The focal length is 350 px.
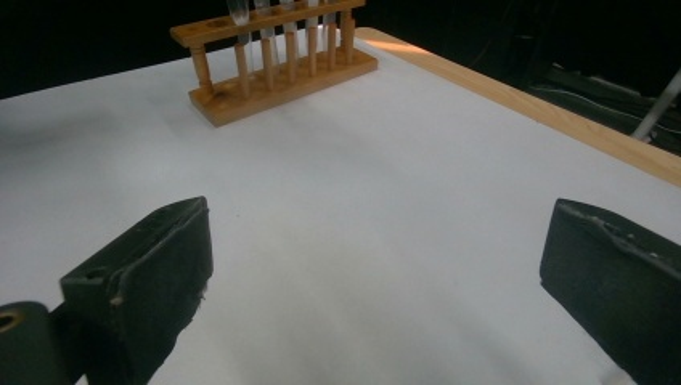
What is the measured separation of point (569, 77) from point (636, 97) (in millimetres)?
317

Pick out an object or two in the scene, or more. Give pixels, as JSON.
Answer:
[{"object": "rack", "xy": [277, 61]}]

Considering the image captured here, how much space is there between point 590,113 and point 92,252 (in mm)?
1980

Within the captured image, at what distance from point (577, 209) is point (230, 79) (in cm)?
41.7

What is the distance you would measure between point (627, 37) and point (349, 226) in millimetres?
2115

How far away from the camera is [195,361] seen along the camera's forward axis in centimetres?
19.8

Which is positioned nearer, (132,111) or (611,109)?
(132,111)

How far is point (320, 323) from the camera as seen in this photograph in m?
0.217

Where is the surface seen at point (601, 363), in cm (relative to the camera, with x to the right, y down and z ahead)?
(15.2, 10.0, 20.2)

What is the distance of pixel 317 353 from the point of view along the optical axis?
0.666 ft

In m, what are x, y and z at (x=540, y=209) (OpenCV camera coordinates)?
(0.169, 0.015, 0.293)

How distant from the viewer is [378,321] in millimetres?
218

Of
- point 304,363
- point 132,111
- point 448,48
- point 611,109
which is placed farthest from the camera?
point 611,109

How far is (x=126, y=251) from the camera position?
63 millimetres

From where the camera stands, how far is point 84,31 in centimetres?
48.9

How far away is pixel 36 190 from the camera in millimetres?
300

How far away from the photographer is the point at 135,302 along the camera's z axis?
59 millimetres

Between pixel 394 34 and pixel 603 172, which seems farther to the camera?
pixel 394 34
